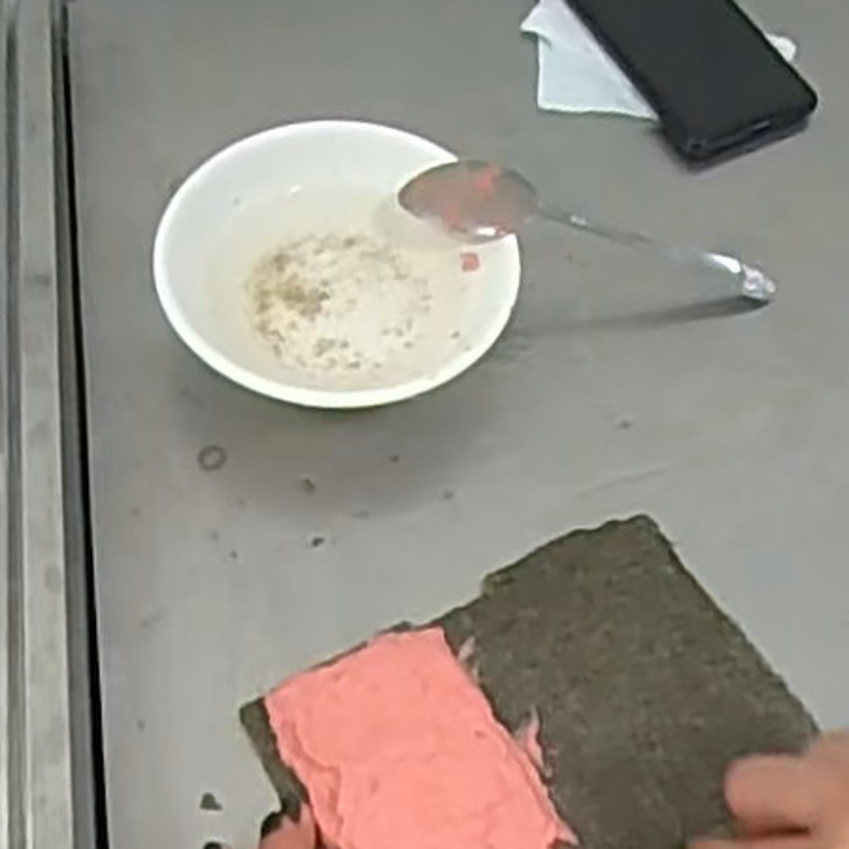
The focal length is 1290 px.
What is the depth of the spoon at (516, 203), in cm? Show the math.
Edges: (397, 194), (769, 277)
True size across the view: about 16.5 cm
Size in the image = sqrt((769 - 397)^2 + (277 - 194)^2) = 381 px
Depth = focal length * true size / size in the image = 1290 * 16.5 / 381 = 55.9 cm
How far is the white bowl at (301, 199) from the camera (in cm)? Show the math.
Edges: (150, 263), (522, 263)
True size across the view: about 15.6 cm
Size in the image = 522 - 150 = 372 px
Depth = focal length * true size / size in the image = 1290 * 15.6 / 372 = 54.1 cm
